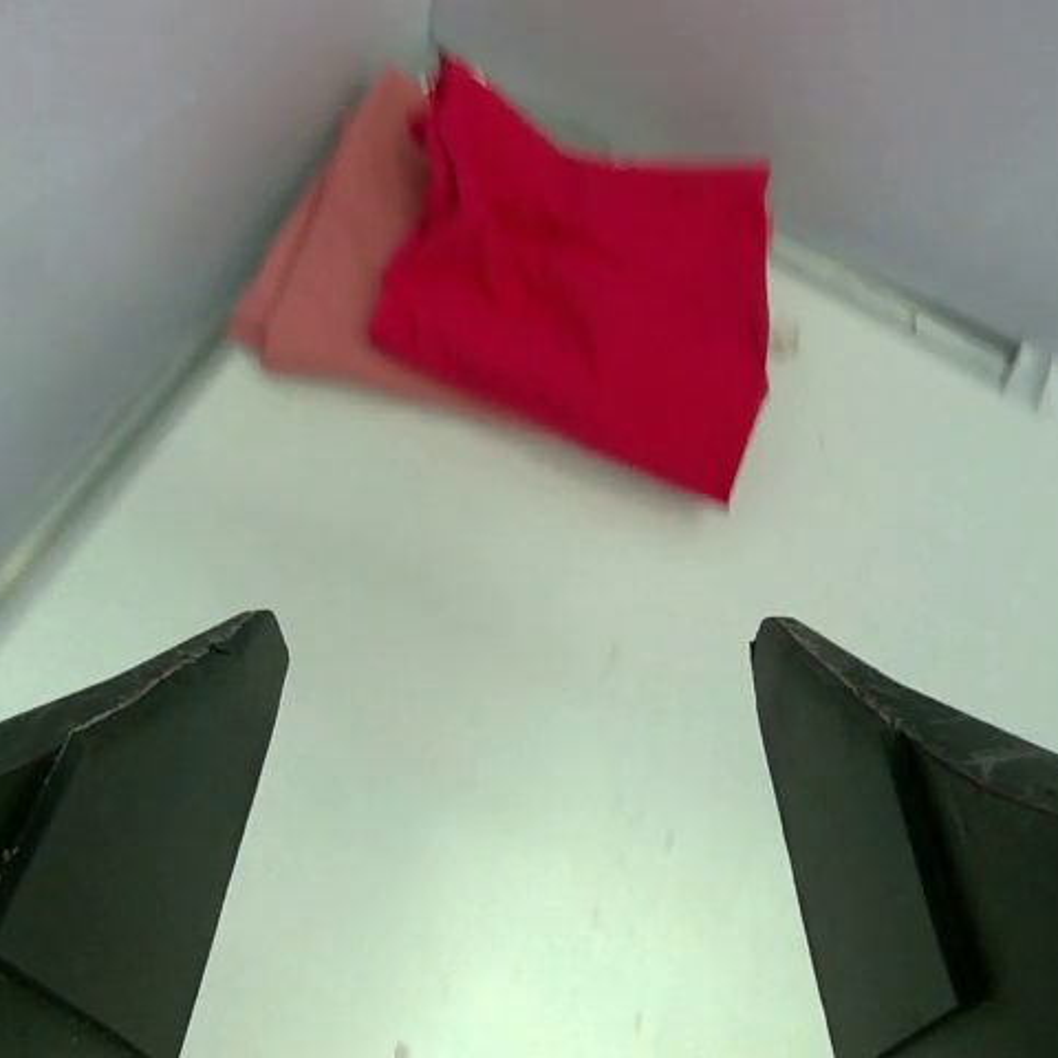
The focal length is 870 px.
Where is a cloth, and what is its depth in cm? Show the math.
Pixel: (578, 292)
Opposite edges: (419, 225), (766, 340)
Size in pixels = √((766 - 419)² + (340 - 225)²) = 366 px
Physical size ≈ 21.7 cm
Distance = focal length · physical size / size in pixels = 870 · 21.7 / 366 = 51.6 cm
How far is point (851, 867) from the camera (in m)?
0.10
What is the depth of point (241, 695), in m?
0.13
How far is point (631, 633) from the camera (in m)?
0.46
